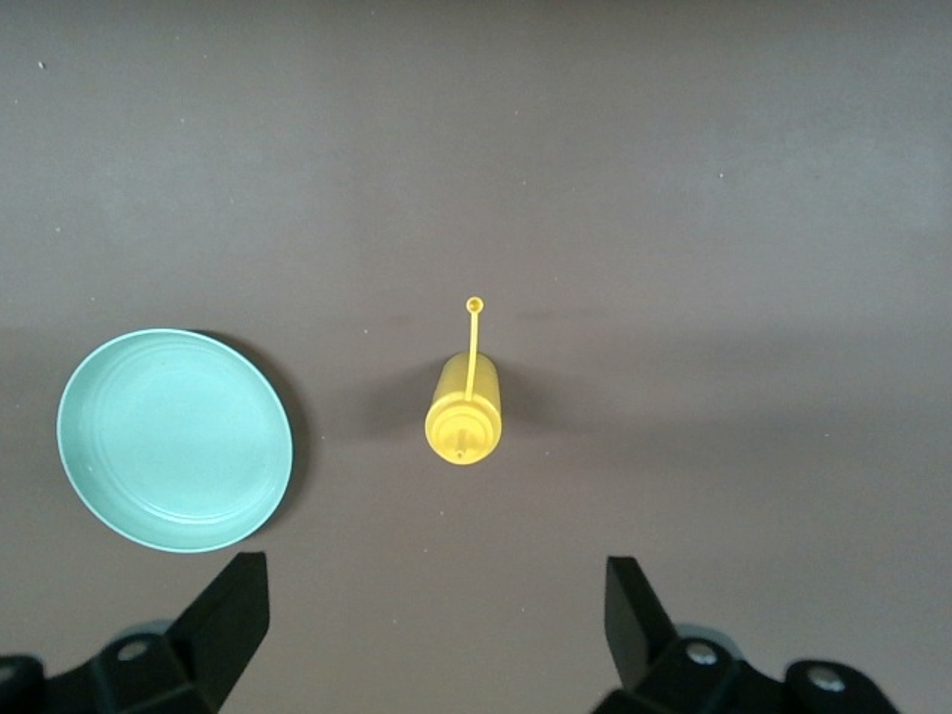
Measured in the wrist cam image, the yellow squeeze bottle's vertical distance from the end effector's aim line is 0.4 centimeters up.
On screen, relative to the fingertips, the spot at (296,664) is lower.
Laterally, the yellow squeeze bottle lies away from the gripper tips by 0.4 centimeters to the right.
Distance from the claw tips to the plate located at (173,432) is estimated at 42.4 centimeters.
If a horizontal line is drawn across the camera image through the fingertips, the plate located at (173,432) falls above it.
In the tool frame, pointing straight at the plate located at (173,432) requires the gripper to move down.
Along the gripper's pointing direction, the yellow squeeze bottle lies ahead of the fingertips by 18.3 centimeters.
